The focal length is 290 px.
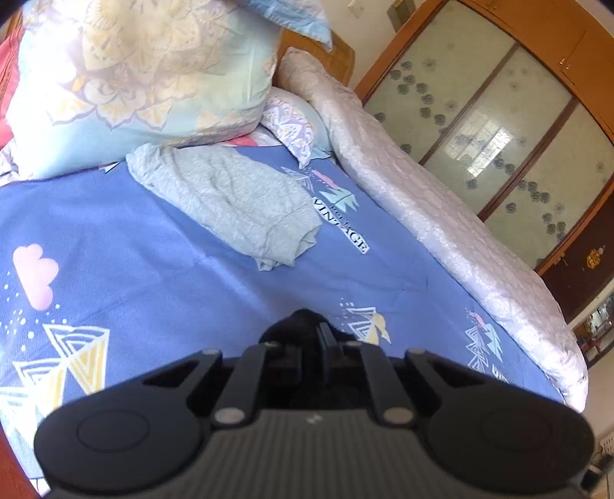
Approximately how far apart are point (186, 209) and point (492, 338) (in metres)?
0.792

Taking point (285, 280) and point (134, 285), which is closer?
point (134, 285)

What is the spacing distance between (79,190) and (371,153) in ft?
2.964

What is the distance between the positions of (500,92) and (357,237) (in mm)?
1953

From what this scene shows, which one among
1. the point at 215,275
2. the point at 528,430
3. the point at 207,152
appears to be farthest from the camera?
the point at 207,152

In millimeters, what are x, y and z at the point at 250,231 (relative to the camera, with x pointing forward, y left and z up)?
(347, 78, 41)

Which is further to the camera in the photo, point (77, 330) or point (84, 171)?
point (84, 171)

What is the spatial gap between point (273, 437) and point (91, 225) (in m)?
0.311

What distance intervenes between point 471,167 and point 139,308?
2211 mm

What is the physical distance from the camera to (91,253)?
0.735ft

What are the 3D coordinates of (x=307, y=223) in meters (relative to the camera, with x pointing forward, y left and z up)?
(0.441, 0.009, 0.063)

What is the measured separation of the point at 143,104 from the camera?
298 mm

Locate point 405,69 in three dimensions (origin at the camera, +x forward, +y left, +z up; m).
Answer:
(1.717, -0.689, 1.472)

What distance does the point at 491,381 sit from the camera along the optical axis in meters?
0.066

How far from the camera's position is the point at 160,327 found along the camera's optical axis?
230mm

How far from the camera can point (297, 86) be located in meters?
0.869

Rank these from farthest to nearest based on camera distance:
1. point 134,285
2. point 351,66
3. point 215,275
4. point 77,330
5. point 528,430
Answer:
point 351,66, point 215,275, point 134,285, point 77,330, point 528,430

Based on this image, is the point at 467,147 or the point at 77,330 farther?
the point at 467,147

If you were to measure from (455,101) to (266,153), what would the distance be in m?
1.803

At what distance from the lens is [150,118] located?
32.1cm

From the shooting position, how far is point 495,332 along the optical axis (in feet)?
2.339

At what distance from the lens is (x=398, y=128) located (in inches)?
76.19

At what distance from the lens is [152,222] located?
305 millimetres
